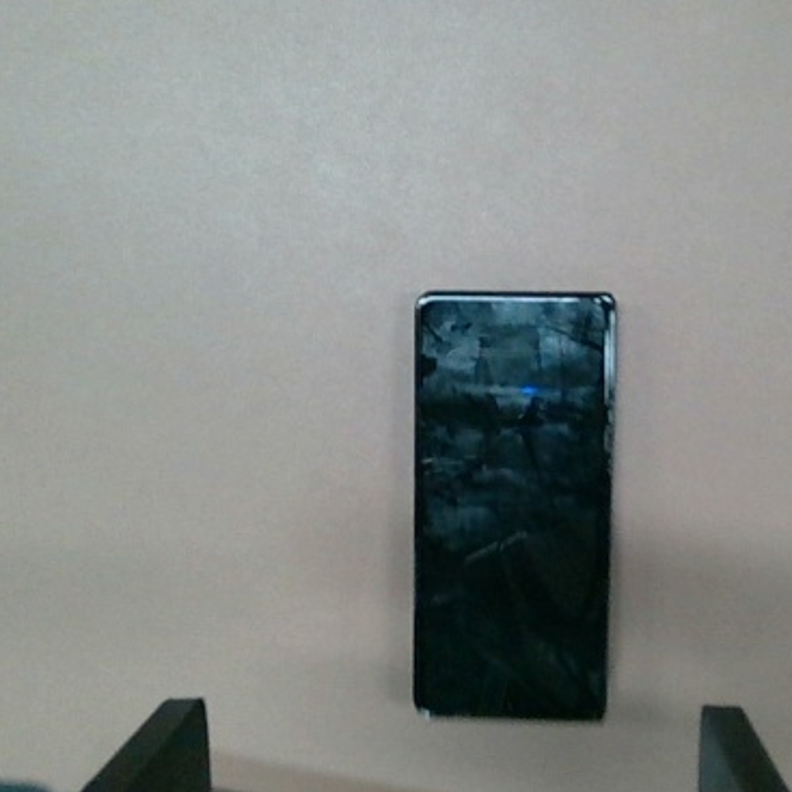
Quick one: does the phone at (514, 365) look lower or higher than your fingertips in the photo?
Higher
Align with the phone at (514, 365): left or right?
Right
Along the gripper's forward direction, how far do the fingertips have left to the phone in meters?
About 0.137 m
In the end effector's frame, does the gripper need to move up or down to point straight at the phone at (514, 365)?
Up
